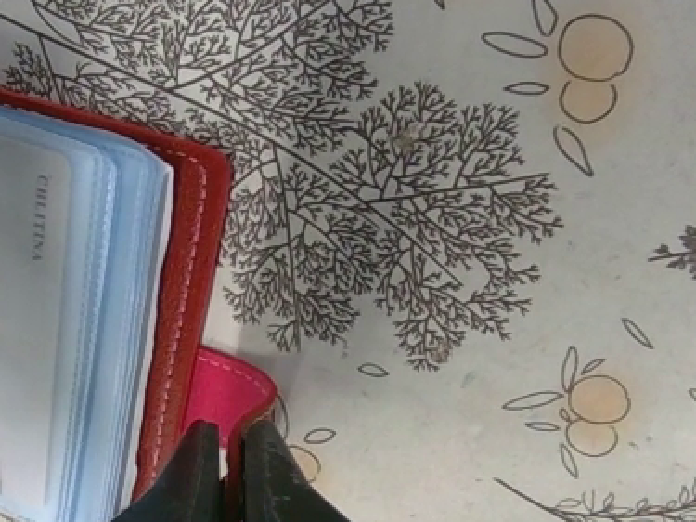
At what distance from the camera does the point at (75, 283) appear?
approximately 156 mm
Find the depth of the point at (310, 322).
approximately 158 mm
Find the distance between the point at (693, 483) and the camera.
approximately 149 mm
